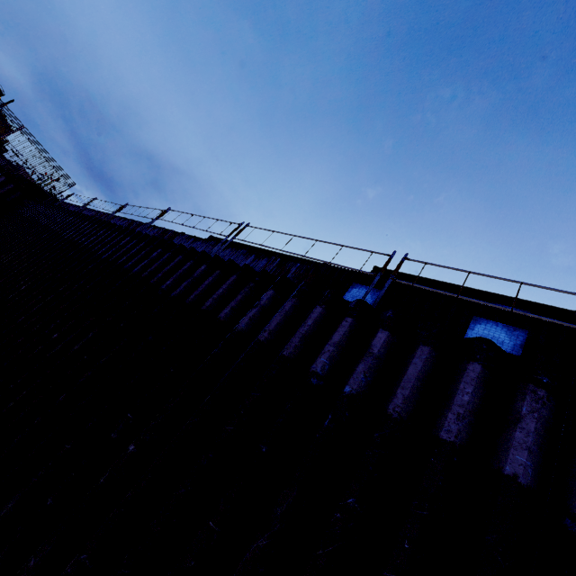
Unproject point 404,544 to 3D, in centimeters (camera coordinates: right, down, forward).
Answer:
(92, 201, 226)

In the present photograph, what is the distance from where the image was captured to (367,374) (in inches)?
131

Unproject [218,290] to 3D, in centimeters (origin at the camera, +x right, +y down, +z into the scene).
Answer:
(-129, 4, 534)

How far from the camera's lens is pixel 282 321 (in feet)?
14.2

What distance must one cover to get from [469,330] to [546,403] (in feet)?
11.5

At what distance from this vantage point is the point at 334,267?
27.7ft

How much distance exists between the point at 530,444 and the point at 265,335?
304 centimetres

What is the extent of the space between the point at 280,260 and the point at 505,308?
6695mm

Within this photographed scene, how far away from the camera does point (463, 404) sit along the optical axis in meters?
2.78

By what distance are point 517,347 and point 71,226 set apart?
14.7 m

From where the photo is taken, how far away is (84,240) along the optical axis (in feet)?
32.2

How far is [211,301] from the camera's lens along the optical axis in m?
5.19

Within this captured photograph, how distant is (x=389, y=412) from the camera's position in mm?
2951

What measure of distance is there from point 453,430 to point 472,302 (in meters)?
4.46

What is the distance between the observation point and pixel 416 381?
3.09 m

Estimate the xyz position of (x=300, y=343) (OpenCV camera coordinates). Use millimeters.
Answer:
(166, 758, 3945)

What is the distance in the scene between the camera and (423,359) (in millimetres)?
3209

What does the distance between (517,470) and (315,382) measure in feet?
6.36
